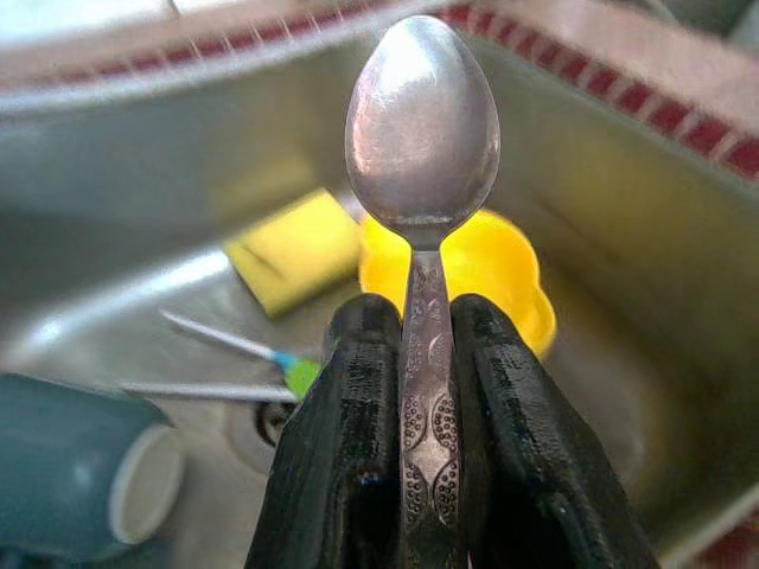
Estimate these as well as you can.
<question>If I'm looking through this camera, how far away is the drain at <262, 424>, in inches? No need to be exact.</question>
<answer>11 inches</answer>
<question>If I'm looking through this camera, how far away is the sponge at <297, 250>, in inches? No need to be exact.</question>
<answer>13 inches</answer>
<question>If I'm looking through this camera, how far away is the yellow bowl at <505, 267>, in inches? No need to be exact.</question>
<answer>11 inches</answer>
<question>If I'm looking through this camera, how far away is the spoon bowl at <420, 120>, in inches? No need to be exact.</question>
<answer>4 inches</answer>
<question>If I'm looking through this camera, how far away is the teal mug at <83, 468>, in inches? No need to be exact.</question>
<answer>8 inches</answer>
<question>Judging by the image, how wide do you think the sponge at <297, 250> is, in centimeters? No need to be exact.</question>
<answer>9 centimeters</answer>
